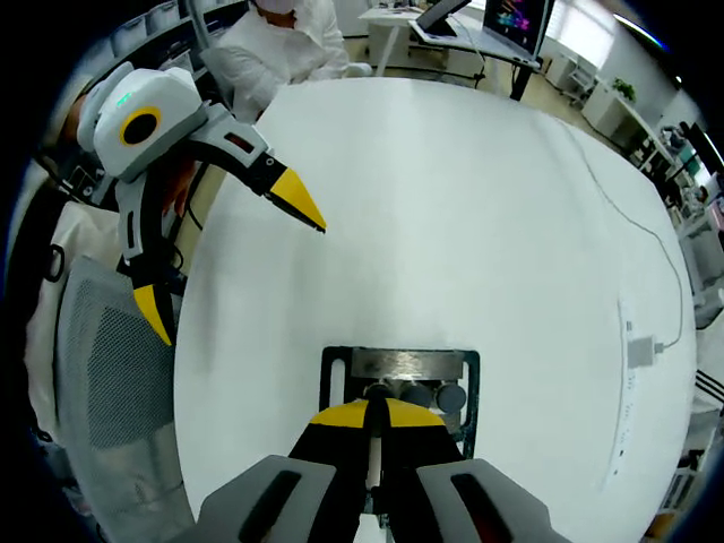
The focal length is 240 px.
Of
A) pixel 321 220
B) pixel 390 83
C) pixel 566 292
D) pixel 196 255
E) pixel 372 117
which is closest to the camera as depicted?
pixel 321 220

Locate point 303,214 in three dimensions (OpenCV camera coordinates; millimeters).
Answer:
(-44, -47, 144)

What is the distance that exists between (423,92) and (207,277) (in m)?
0.464

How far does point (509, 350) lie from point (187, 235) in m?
1.532

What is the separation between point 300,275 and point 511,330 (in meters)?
0.212

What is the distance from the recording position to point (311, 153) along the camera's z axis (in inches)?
10.84

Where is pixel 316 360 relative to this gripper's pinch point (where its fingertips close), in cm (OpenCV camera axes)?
(-5.3, 0.2, 7.3)

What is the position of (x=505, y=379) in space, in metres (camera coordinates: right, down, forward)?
(0.124, 0.087, 0.189)

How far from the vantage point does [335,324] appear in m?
0.208

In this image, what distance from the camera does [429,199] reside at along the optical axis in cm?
24.7

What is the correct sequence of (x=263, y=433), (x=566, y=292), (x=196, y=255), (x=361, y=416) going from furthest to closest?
(x=196, y=255) → (x=566, y=292) → (x=263, y=433) → (x=361, y=416)

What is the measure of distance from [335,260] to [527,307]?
201mm

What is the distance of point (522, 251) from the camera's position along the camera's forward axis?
0.748 feet

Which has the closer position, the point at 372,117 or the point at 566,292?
the point at 566,292

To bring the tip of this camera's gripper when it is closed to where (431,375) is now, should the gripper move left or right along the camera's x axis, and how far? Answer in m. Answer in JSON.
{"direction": "right", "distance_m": 0.036}

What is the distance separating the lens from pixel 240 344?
0.202 m

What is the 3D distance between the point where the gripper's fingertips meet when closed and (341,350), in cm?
7.8

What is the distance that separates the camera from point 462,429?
17.1 centimetres

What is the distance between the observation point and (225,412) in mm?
181

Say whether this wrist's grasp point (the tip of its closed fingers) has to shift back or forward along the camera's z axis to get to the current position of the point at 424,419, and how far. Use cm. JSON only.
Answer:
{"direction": "back", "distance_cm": 4.1}

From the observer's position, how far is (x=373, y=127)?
0.954ft

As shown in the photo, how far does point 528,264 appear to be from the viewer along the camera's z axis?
0.223 metres

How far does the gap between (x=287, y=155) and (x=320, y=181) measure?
3.12 inches

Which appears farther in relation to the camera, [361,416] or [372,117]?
[372,117]

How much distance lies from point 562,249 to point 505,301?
125mm

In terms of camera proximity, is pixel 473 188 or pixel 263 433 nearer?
pixel 263 433

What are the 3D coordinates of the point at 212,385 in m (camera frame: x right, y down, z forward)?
(-0.163, 0.100, 0.189)
